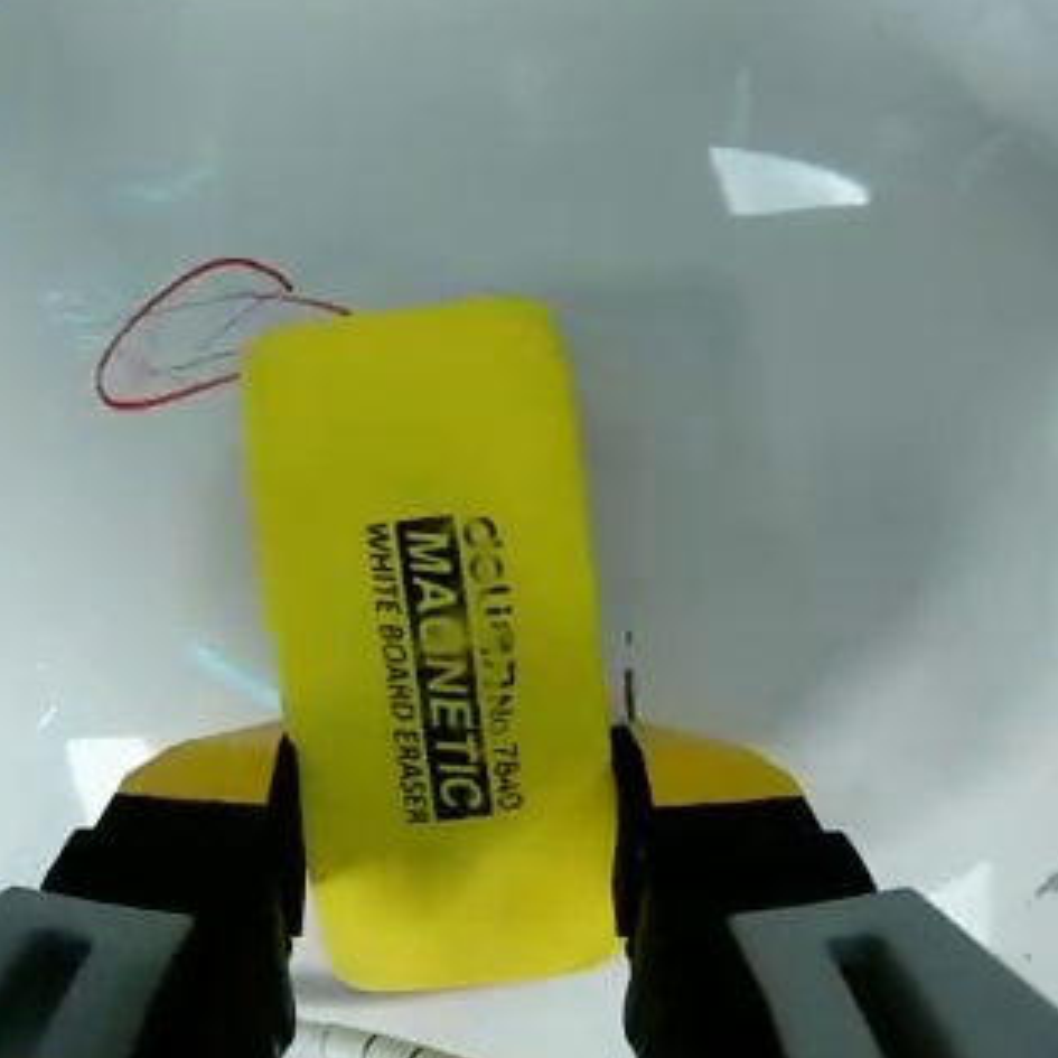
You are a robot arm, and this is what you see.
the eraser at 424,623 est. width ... 0.045 metres
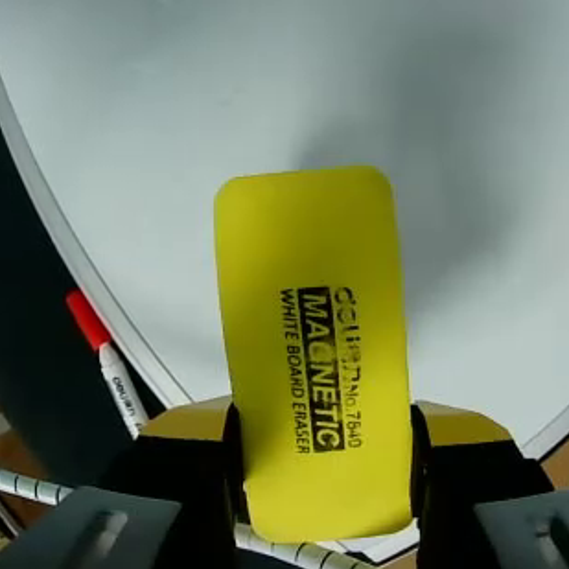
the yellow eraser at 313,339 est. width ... 0.046 metres
